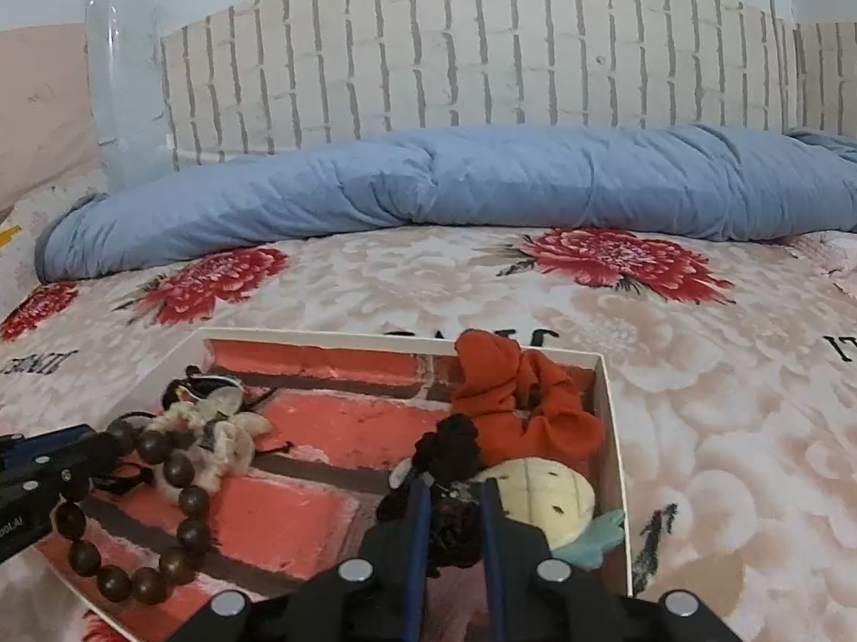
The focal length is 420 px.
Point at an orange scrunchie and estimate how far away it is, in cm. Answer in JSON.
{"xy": [502, 375], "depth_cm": 22.8}
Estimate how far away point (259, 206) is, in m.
0.599
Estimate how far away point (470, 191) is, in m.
0.580
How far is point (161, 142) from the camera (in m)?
0.861
